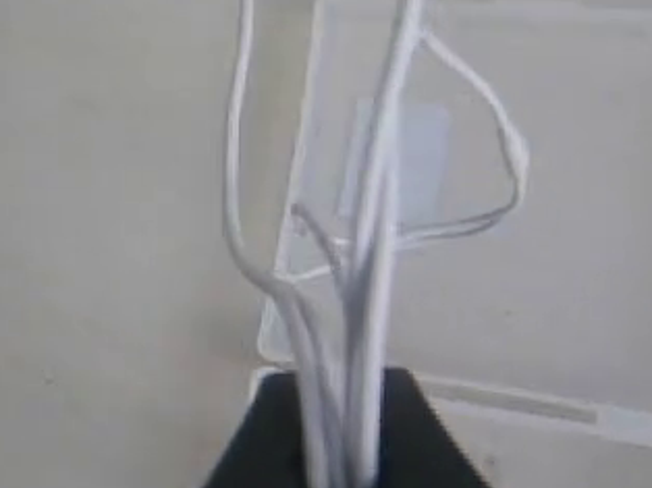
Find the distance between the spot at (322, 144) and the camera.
26.9 cm
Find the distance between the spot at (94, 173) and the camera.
28.7 cm
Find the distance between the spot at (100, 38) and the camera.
29.2 cm
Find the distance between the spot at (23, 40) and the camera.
29.9 cm
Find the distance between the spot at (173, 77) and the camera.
28.4 cm
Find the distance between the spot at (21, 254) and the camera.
29.0 cm
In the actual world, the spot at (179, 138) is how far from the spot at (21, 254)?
5.6 cm
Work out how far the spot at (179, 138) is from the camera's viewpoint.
28.1 cm
